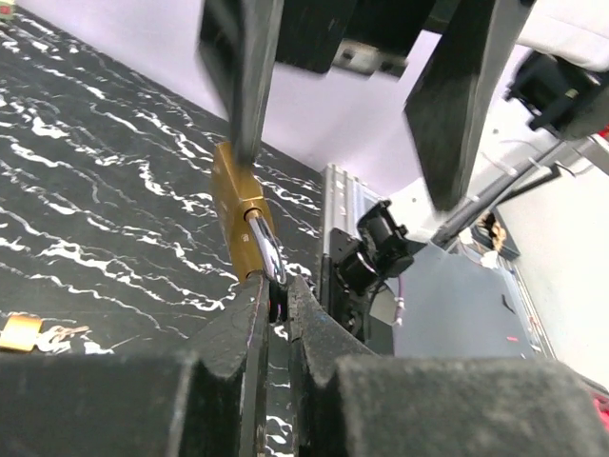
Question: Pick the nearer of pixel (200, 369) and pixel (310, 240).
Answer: Pixel (200, 369)

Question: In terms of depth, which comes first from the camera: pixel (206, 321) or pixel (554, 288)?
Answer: Pixel (206, 321)

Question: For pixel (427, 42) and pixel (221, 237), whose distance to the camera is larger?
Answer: Pixel (427, 42)

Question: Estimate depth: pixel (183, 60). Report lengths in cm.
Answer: 70.8 cm

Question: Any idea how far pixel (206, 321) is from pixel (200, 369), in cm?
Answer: 44.7 cm

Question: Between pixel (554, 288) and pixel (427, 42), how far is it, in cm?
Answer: 239.3 cm

